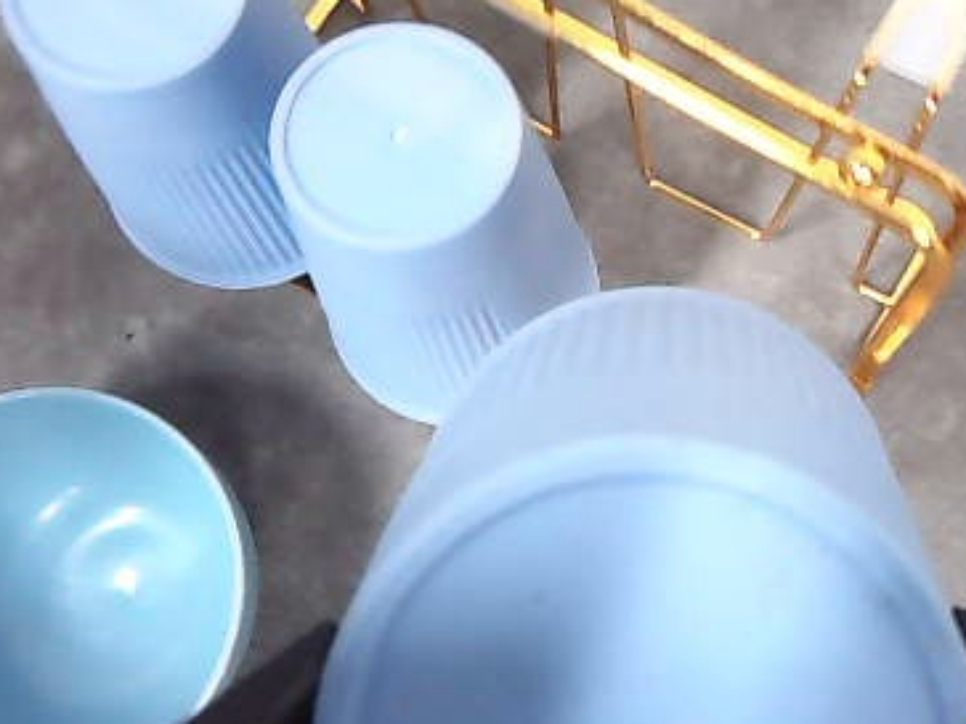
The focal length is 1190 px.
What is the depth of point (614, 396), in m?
0.106
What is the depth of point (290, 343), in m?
0.412
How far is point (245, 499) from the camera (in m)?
0.404
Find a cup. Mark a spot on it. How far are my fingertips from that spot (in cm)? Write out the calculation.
Where the fingertips would meet: pixel (654, 660), depth ≈ 12.3 cm
Cup: pixel (155, 30), depth ≈ 27.6 cm
Forward = object depth − fingertip depth = 27.6 − 12.3 = 15.3 cm
Right of the fingertips ≈ -11.3 cm
Down from the fingertips ≈ -10.8 cm
Distance = √(forward² + right² + down²) = √(15.3² + (-11.3)² + (-10.8)²) = 21.9 cm
